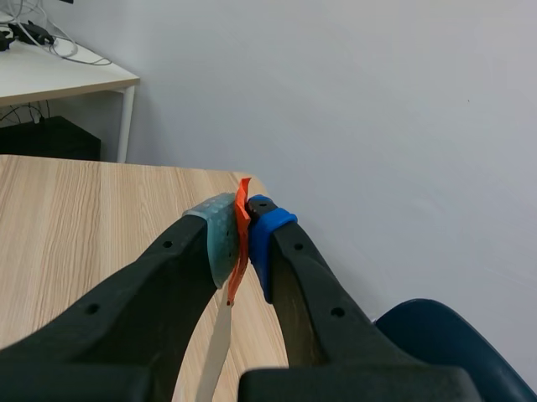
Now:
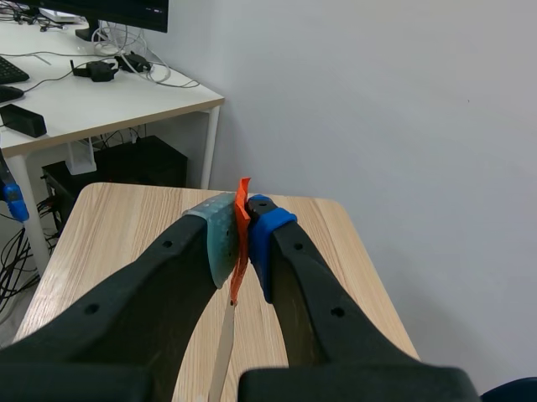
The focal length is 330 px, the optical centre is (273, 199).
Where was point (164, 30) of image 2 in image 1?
[70, 2]
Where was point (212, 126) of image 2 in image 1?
[127, 106]
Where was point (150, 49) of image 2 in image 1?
[51, 22]
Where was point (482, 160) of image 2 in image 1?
[374, 136]
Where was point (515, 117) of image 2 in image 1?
[396, 100]
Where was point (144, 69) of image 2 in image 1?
[46, 42]
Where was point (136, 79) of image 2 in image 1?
[37, 51]
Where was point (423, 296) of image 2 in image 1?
[332, 259]
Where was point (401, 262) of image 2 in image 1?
[312, 231]
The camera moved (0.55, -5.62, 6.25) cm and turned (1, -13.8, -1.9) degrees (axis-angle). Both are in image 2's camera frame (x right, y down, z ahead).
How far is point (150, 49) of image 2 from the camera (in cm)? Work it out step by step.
Same point in image 1: (51, 22)
Lens distortion: small
Corrected for the turn = (51, 22) rotated by (-1, 13.8, 1.9) degrees = (158, 44)
Parallax in x = 158 - 150 = 8 px, too small to triangulate
Depth: about 133.8 cm
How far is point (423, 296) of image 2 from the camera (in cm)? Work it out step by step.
Same point in image 1: (332, 259)
Lens distortion: small
Corrected for the turn = (332, 259) rotated by (-1, 13.8, 1.9) degrees = (417, 273)
Parallax in y = 273 - 296 = -23 px
Pixels from centre = 273 - 199 = 74 px
Depth = (focal length * move down - pixels from centre * move ahead) / parallax = (330 * (-5.62) - 74 * 6.25) / (-23) = (-1854.6 - 462.5) / (-23) = -2317.1 / (-23) = 100.7 cm
